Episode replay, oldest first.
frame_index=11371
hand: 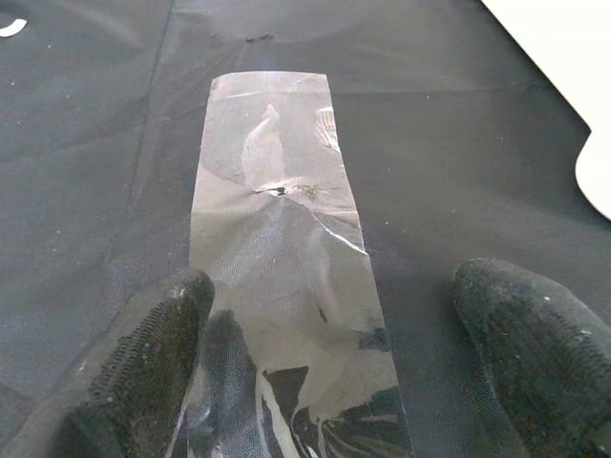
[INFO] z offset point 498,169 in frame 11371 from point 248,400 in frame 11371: 1.9 inches
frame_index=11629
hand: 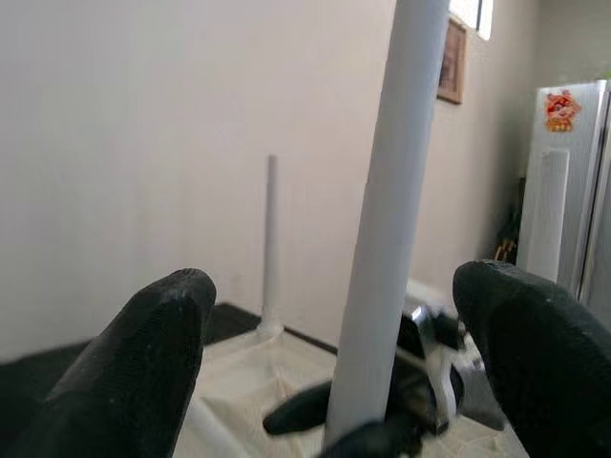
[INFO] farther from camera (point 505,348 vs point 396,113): point 396,113
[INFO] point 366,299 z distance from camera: 6.8 inches
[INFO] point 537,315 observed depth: 2.8 inches
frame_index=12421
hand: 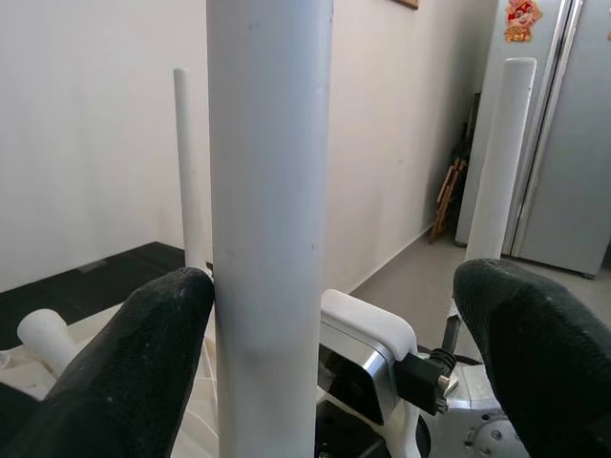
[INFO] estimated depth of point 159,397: 2.6 inches
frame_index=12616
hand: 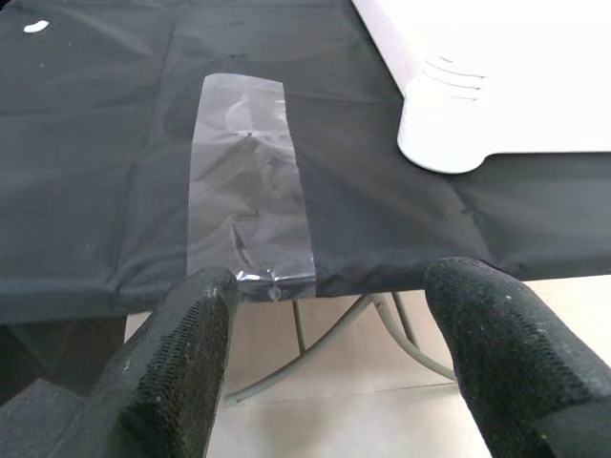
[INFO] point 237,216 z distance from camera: 8.5 inches
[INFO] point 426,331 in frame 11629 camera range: 8.6 inches
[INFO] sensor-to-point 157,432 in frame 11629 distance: 2.7 inches
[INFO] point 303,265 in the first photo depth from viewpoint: 4.6 inches
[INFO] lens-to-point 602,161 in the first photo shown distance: 5.0 inches
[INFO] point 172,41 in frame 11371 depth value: 8.2 inches
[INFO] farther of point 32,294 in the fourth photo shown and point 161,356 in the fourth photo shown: point 32,294 in the fourth photo shown
